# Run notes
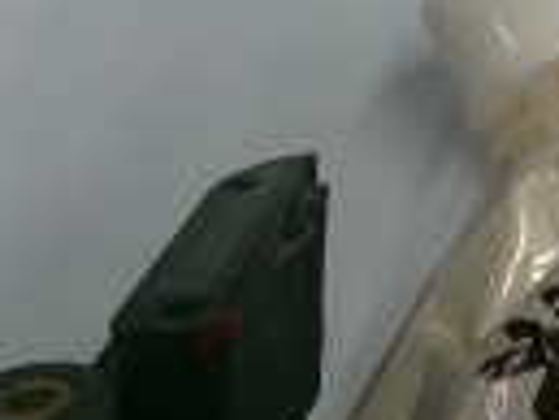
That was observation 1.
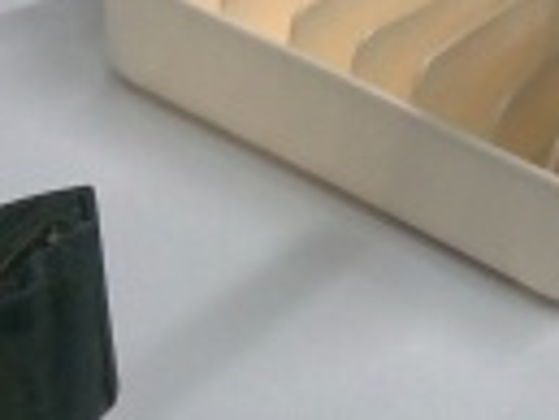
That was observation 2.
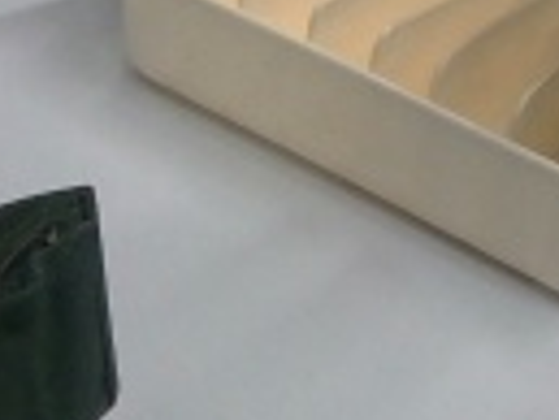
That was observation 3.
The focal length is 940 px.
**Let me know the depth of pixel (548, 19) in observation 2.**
Looks like 14.4 inches.

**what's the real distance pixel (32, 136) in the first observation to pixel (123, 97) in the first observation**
They're about 0.5 inches apart.

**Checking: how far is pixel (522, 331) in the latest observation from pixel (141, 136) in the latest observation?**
I'd say 5.9 inches.

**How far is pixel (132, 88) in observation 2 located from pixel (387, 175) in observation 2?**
Best guess: 4.5 inches.

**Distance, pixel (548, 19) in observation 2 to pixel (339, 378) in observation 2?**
Roughly 7.3 inches.

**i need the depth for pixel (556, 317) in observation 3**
Pixel (556, 317) in observation 3 sits about 11.6 inches away.

